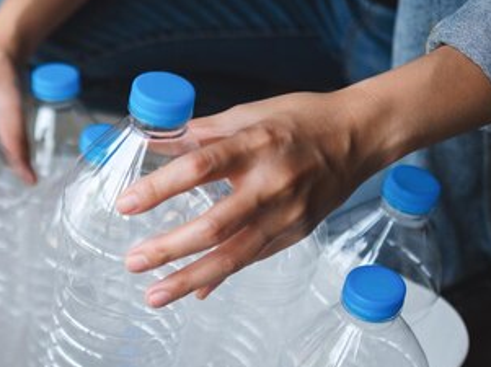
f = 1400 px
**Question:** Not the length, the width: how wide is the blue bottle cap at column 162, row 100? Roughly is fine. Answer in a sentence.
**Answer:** The blue bottle cap at column 162, row 100 has a width of 3cm.

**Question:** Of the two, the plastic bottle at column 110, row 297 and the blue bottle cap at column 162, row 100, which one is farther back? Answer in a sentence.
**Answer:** Of the pair the plastic bottle at column 110, row 297 and the blue bottle cap at column 162, row 100, the one farther out is the plastic bottle.

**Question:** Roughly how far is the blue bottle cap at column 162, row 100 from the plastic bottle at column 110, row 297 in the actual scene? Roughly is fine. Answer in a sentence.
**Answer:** As the crow flies, the blue bottle cap at column 162, row 100 to the plastic bottle at column 110, row 297 is 18cm.

